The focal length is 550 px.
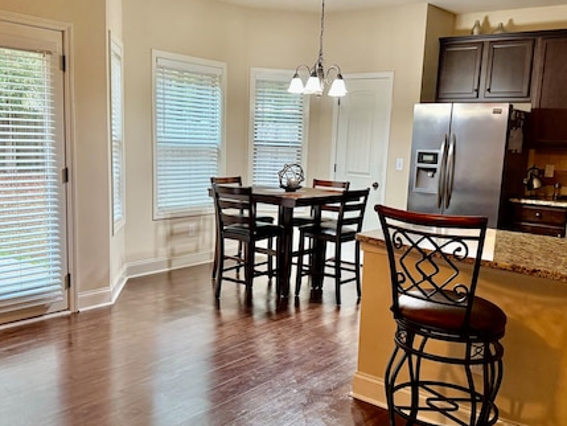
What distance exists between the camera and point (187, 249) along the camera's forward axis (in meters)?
5.96

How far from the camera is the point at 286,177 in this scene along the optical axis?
17.1 ft

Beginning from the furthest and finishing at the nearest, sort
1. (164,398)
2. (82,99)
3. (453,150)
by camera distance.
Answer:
(453,150), (82,99), (164,398)

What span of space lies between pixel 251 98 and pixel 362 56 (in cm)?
129

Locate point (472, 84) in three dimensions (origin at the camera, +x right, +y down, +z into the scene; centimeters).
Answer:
(187, -127, 548)

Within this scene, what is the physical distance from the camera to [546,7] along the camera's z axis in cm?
532

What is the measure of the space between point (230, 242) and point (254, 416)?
142 inches

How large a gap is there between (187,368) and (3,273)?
59.9 inches

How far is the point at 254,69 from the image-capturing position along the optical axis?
621 cm

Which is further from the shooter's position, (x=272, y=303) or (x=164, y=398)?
(x=272, y=303)

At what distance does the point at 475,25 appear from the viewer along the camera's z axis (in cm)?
570

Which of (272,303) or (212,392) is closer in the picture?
(212,392)

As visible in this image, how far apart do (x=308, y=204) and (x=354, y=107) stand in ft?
6.19

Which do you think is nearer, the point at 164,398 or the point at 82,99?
the point at 164,398

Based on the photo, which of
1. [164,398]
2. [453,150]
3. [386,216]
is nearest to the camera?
[386,216]

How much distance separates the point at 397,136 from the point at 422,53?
851mm

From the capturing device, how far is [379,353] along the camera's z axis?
2845mm

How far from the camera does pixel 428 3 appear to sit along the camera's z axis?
215 inches

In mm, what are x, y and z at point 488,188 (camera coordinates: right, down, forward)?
(1847, -218, 4952)

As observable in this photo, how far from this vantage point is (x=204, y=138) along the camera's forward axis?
5.93m

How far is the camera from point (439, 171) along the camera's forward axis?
5248 mm

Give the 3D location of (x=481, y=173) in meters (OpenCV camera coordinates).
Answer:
(1.79, -0.35, 4.97)

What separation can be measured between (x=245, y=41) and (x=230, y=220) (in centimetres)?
241
